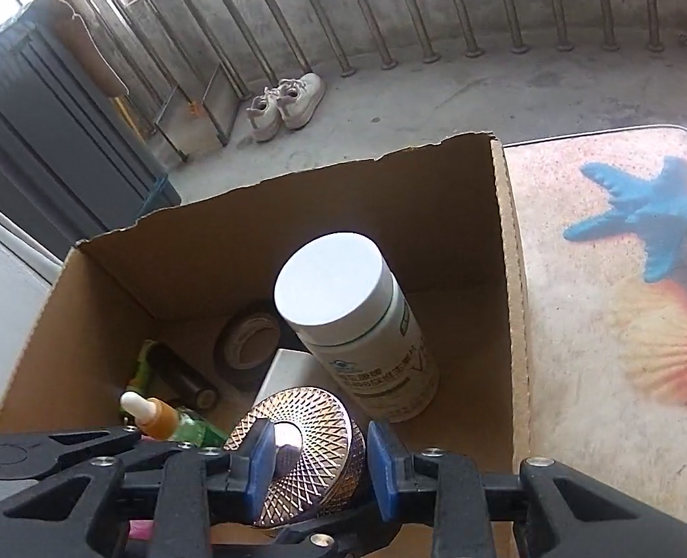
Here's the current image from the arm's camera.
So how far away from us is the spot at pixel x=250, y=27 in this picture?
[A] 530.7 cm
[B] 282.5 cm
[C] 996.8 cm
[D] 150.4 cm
D
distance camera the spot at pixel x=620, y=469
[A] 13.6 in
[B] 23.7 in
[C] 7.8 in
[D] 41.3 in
C
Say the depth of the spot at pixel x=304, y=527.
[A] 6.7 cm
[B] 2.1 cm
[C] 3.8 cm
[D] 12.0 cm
D
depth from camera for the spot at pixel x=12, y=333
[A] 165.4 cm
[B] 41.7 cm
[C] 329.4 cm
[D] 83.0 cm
D
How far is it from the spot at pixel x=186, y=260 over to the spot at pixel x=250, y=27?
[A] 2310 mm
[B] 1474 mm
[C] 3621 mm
B
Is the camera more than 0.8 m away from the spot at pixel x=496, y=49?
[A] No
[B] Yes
B
